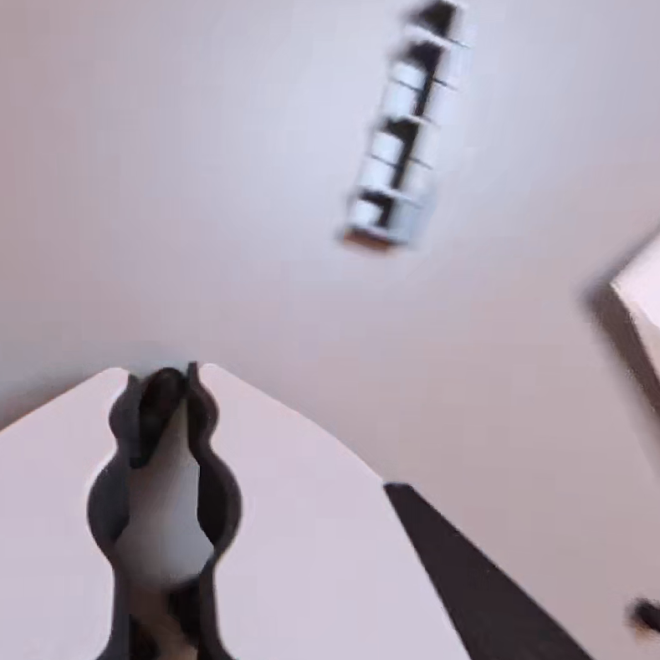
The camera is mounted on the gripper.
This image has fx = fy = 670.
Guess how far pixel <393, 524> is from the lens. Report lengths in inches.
Close to 3.6 inches.
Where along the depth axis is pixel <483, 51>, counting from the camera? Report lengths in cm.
Around 16.6 centimeters.
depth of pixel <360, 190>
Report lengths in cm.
Roughly 15.8 centimeters.
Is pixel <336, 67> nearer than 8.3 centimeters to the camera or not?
no
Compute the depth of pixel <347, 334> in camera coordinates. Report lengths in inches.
About 6.3 inches.
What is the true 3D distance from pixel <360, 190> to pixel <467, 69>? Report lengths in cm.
About 3.4 centimeters.
